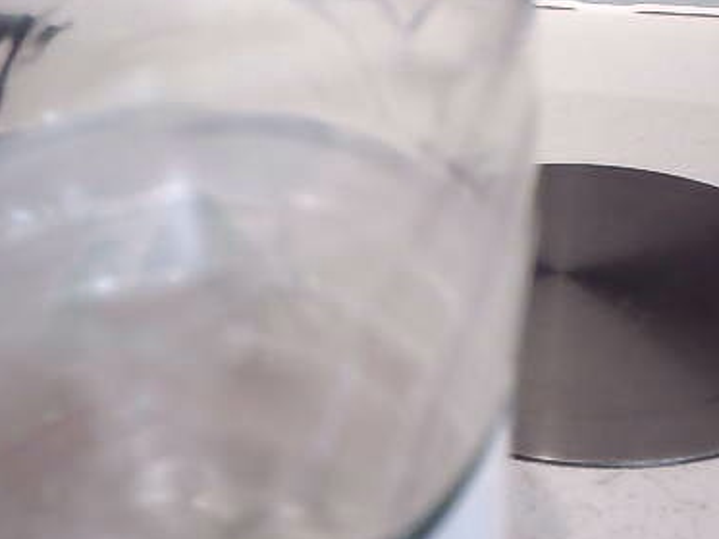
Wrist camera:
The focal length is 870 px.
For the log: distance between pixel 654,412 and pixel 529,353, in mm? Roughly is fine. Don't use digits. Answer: Thirty-eight millimetres
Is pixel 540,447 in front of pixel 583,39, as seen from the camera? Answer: Yes
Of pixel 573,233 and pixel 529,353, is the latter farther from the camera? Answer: No
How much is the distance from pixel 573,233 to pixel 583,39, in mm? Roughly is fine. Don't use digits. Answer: Two hundred twenty-four millimetres
